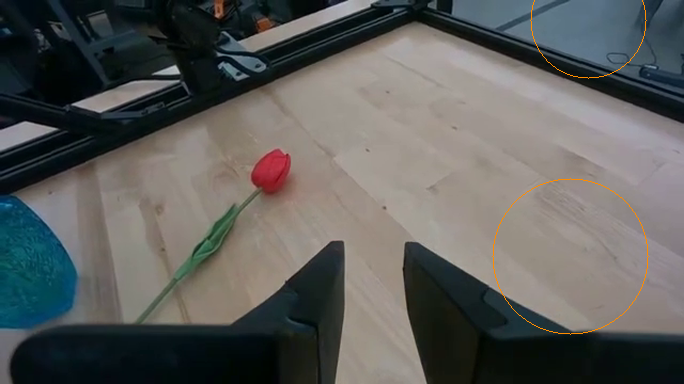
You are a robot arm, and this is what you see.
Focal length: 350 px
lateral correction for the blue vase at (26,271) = 0.25 m left
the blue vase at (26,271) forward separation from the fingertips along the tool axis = 0.12 m
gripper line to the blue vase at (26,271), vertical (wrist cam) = 0.09 m down
